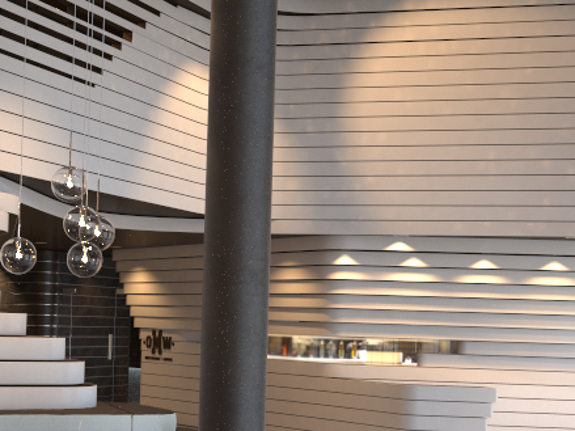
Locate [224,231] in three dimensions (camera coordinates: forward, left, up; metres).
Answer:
(6.41, 0.35, -0.09)

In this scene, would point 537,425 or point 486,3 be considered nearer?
point 486,3

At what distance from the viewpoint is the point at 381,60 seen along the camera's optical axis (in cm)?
1448

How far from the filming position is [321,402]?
1515cm

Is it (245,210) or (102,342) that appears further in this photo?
(102,342)

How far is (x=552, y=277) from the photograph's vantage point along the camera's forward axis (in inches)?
585

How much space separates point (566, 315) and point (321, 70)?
4.54 m

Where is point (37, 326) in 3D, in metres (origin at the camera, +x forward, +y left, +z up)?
(18.93, 4.17, -1.85)

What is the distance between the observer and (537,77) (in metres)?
14.2

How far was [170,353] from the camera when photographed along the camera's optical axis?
57.7 feet

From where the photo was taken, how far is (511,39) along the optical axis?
1427 cm

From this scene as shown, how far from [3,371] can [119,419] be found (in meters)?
0.95

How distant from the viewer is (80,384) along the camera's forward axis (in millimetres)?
8891

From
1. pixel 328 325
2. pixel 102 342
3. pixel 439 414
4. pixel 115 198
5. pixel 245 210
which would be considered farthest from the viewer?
pixel 102 342

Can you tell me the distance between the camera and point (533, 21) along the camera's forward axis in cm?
1429

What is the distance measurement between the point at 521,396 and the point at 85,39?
745 cm

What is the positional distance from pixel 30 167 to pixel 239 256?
4.70 m

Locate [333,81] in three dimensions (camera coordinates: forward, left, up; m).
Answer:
(14.54, -0.54, 1.63)

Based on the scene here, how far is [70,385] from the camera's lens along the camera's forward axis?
867 centimetres

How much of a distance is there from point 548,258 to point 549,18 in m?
2.88

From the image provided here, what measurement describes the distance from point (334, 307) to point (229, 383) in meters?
8.58

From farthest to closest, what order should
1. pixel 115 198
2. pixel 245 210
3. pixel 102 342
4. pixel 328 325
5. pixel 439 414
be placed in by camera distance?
pixel 102 342
pixel 328 325
pixel 439 414
pixel 115 198
pixel 245 210

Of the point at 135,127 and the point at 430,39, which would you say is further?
the point at 430,39
